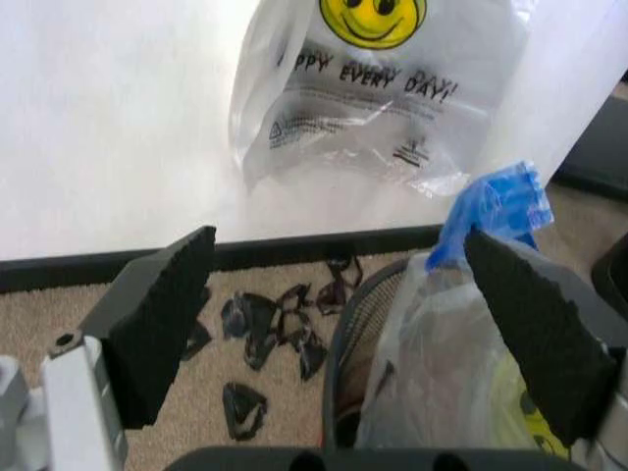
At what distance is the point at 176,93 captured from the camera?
0.369 metres

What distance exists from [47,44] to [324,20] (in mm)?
279

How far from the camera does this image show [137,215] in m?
0.456

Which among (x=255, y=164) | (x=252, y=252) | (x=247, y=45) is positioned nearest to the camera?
(x=247, y=45)

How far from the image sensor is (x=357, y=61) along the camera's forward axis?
37.0 centimetres

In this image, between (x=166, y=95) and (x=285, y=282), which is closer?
(x=166, y=95)

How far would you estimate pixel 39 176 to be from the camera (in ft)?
1.271

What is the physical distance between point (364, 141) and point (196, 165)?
0.745 feet

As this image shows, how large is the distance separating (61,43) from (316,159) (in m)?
0.302

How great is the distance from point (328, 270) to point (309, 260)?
0.038m

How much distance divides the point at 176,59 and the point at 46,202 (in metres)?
0.234

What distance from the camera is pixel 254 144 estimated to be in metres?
0.394

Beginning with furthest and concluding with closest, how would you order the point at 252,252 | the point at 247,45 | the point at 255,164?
the point at 252,252 → the point at 255,164 → the point at 247,45

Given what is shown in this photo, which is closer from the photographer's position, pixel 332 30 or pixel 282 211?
pixel 332 30

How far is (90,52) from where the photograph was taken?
324 mm

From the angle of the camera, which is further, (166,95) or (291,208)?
(291,208)

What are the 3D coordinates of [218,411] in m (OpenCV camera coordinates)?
(-0.132, 0.184, 0.447)

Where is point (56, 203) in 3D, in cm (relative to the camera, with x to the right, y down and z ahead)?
(-33.5, -3.2, 41.5)

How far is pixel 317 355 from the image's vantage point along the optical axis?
51.8 centimetres

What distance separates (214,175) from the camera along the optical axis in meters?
0.447

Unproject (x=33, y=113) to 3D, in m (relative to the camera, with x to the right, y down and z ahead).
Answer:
(-0.302, -0.100, 0.345)

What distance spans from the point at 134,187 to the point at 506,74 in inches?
18.41

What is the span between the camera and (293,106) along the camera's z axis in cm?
40.5
